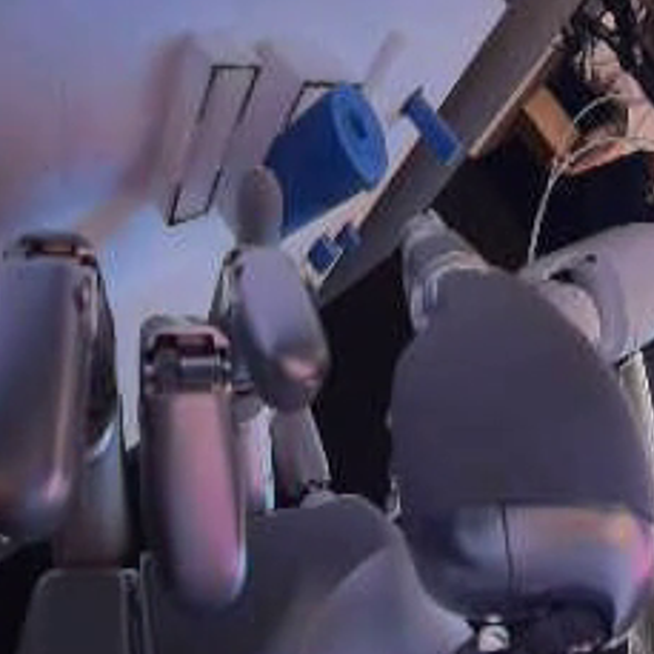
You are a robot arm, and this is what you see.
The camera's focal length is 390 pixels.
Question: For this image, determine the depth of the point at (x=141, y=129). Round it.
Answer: 10cm

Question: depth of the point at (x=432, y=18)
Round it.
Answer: 18cm

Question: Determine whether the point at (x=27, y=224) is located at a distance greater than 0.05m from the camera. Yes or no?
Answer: yes

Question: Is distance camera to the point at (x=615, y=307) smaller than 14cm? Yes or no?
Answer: no

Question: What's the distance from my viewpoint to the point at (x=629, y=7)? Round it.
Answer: 45cm

